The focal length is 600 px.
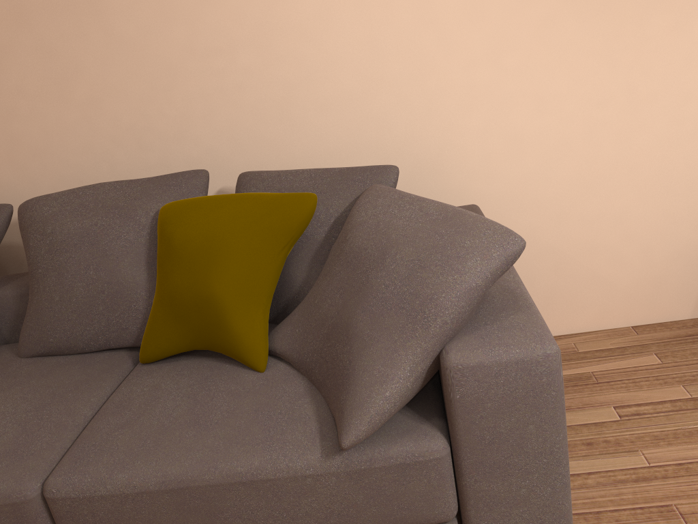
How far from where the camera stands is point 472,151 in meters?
2.58

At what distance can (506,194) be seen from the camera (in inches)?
104

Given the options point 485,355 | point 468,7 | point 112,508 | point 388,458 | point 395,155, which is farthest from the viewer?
point 395,155

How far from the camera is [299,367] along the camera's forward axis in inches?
67.8

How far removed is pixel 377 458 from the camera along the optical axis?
1.40 metres

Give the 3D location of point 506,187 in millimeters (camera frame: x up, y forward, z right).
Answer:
(325, 2629, 686)

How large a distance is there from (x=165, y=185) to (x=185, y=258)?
0.49 m

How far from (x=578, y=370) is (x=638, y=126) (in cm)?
105

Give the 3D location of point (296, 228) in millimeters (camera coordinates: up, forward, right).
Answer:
(99, 1809, -158)

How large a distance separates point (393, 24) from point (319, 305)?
52.7 inches

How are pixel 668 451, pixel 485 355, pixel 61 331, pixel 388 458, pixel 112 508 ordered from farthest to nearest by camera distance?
1. pixel 61 331
2. pixel 668 451
3. pixel 112 508
4. pixel 388 458
5. pixel 485 355

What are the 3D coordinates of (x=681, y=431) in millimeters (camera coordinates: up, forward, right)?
(-584, 2083, 1148)

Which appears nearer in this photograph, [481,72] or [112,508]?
[112,508]

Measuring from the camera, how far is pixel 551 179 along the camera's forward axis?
8.55 feet

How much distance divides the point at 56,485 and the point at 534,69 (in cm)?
221

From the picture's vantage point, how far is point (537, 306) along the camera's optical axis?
281 cm

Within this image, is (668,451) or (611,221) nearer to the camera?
(668,451)

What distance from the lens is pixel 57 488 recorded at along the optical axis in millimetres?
1497

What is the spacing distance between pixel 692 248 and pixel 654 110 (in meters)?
0.64

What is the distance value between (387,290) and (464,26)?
1451mm

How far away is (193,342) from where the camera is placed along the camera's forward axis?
1.91 m

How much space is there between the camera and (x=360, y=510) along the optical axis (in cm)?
144

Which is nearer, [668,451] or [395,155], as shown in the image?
[668,451]
